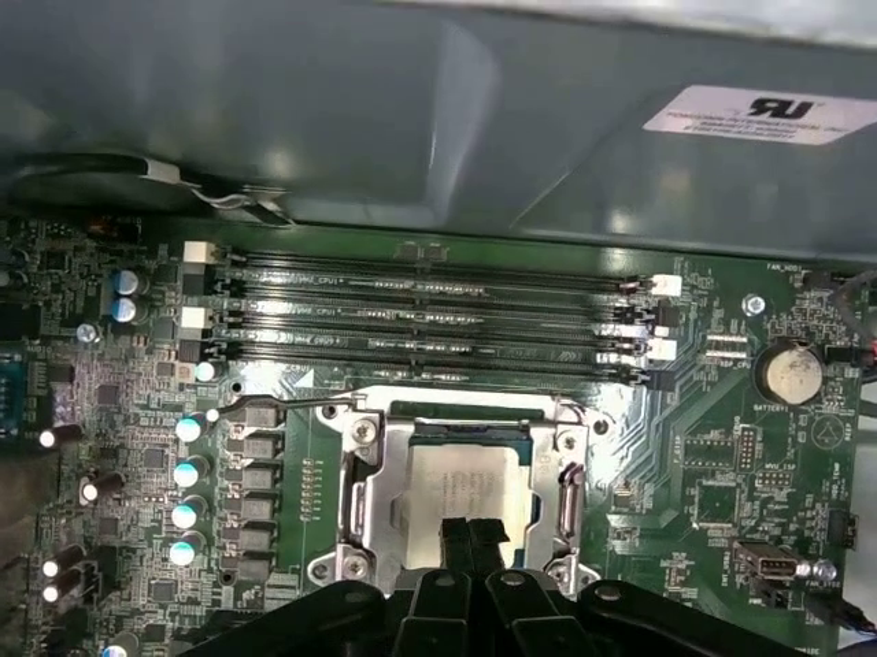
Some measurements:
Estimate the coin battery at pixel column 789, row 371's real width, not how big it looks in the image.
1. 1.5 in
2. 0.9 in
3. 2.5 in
2.
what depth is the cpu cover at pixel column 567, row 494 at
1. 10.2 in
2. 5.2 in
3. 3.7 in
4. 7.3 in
4.
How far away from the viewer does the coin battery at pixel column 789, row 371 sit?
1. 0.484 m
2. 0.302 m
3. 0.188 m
3.
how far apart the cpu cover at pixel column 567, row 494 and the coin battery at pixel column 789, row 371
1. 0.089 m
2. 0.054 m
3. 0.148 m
1.
